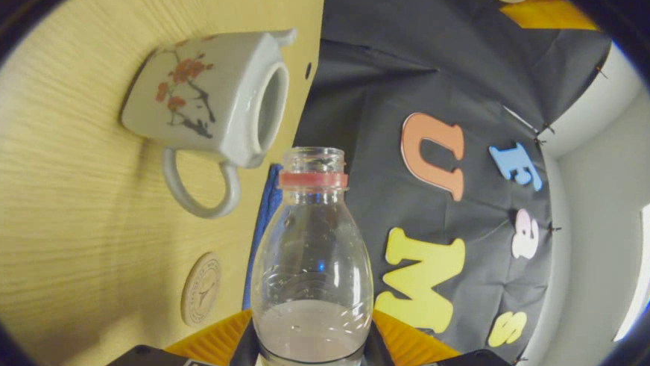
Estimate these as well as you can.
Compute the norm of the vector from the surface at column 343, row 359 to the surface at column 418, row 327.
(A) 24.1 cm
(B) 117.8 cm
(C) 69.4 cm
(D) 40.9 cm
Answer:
(C)
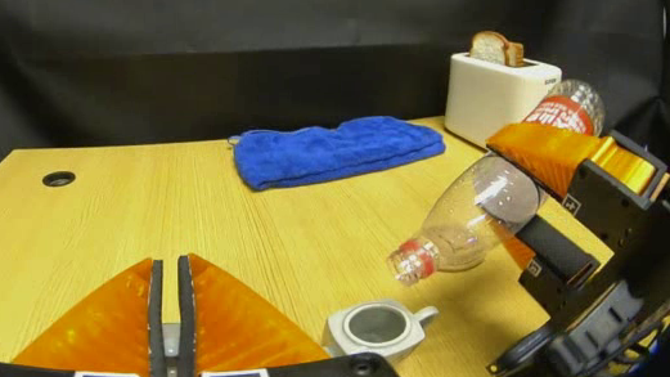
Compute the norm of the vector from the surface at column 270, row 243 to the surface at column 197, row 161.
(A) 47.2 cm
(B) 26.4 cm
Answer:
(B)
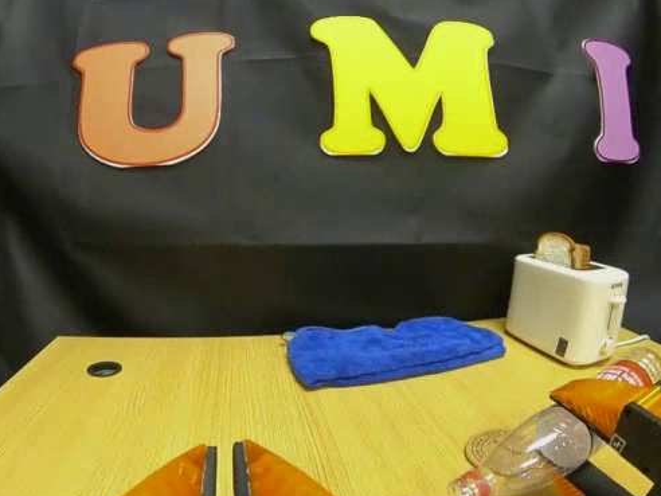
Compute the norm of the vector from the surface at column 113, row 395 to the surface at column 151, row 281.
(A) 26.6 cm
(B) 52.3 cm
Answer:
(A)
